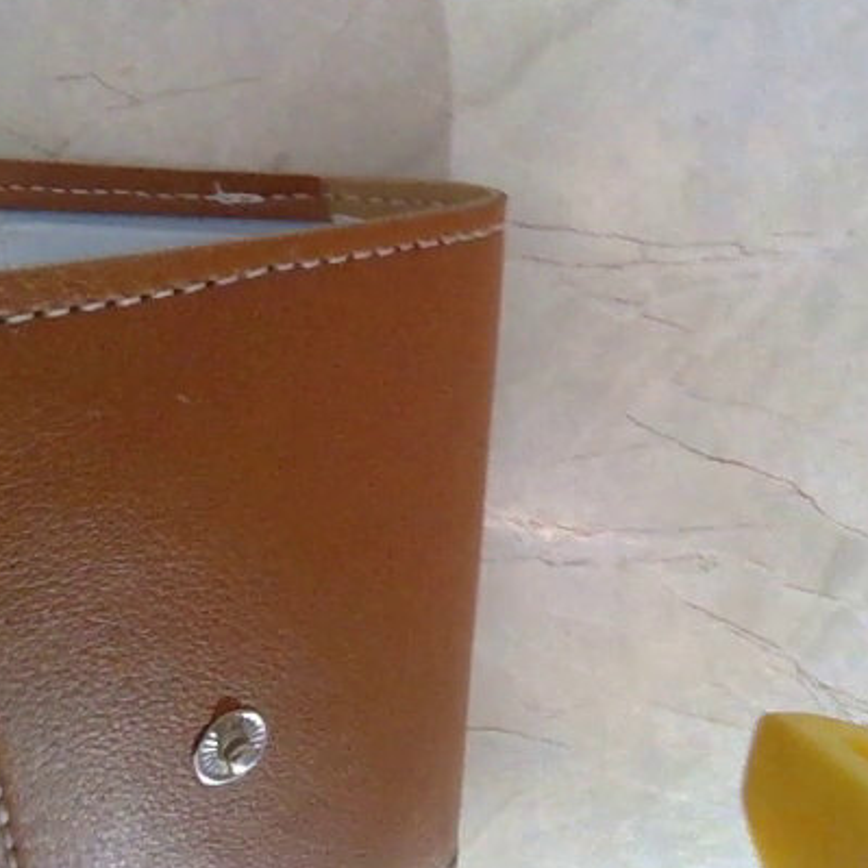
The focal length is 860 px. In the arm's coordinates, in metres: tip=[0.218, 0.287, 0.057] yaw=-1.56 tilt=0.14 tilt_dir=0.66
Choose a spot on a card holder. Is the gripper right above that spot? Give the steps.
Card holder: pixel (177, 468)
Spot straight below the gripper: (387, 755)
Error right in the image ≈ -0.016 m
Error up in the image ≈ 0.039 m
Image right, in the arm's axes = (cos(yaw), sin(yaw)) = (cos(-1.56), sin(-1.56)) = (0.011, -1.000)
Image up, in the arm's axes = (-sin(yaw), cos(yaw)) = (1.000, 0.011)
Move = error right · image right + error up · image up = -0.016 · (0.011, -1.000) + 0.039 · (1.000, 0.011) = (0.039, 0.016) m
New position = tip + move = (0.218, 0.287) + (0.039, 0.016) = (0.257, 0.303) m
Length of the move = √(0.039² + 0.016²) = 0.042 m
Lined up (within 0.02 m)? 0.042 ≥ 0.02, so no
